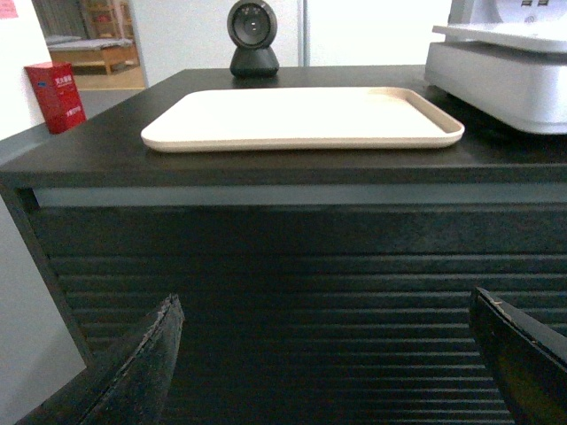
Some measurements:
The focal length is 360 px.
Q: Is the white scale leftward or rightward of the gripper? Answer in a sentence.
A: For alignment with the white scale, the direction of travel is right.
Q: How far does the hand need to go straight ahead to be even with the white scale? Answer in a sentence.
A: Measured along the approach axis, the fingertips are short of the white scale by 0.243 m.
